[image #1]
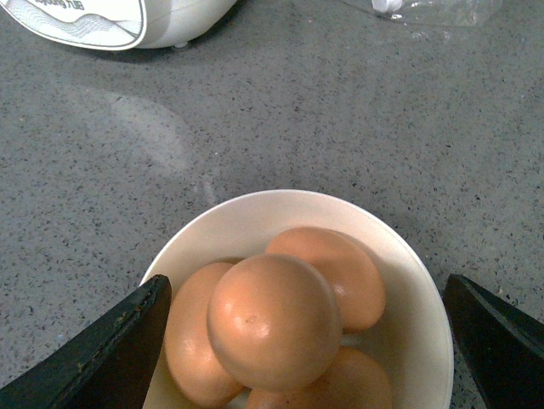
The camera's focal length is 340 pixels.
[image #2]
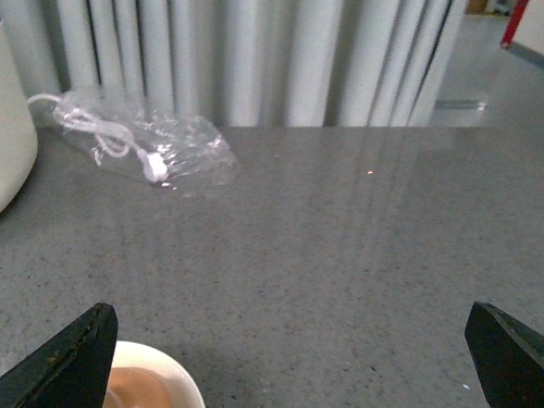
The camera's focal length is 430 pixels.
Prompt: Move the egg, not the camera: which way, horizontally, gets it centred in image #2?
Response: Right.

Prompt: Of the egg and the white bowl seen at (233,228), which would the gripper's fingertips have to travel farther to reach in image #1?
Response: The white bowl.

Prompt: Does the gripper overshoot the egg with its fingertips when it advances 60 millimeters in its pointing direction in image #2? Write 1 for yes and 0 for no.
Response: 0

